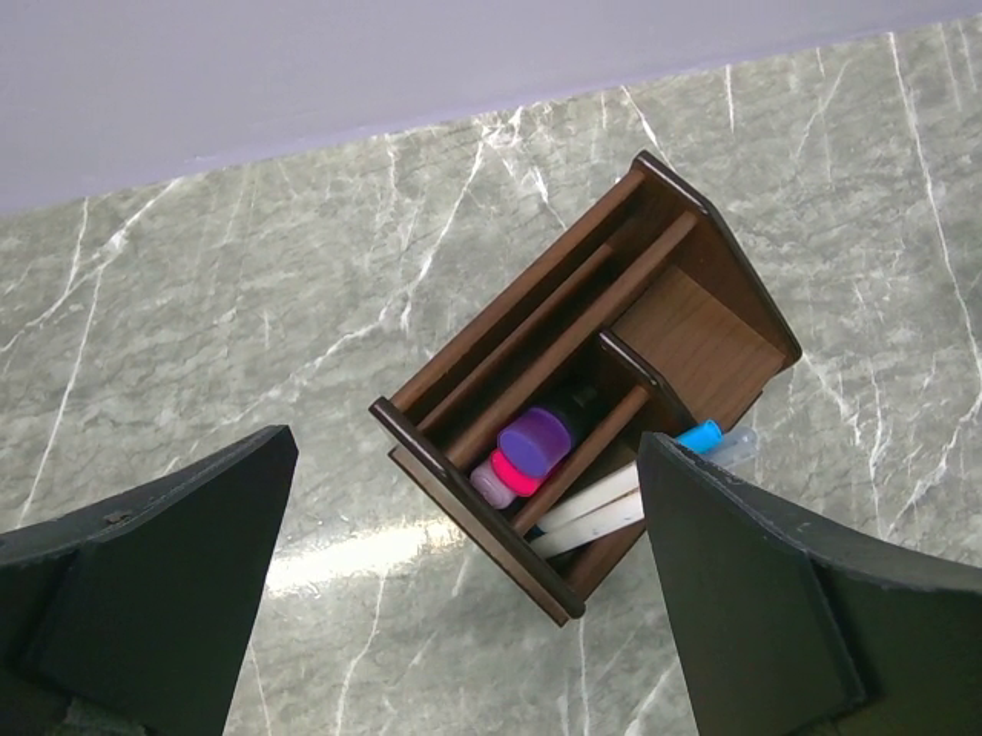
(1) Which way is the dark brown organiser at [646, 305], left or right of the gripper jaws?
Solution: right
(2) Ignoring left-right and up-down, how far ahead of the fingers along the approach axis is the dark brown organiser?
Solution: 6.2 inches
